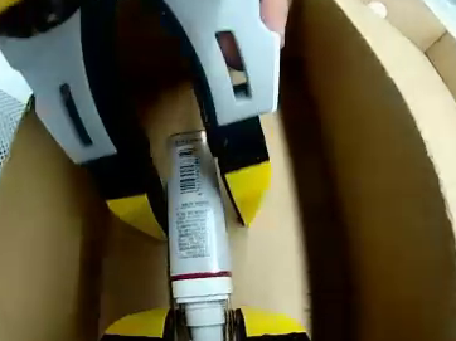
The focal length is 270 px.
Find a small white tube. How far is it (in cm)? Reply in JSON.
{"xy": [198, 238], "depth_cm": 12.5}
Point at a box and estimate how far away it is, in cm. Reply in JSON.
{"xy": [394, 235], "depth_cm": 7.7}
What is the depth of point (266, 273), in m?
0.134
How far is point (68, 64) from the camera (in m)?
0.073
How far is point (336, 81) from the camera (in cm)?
11.6
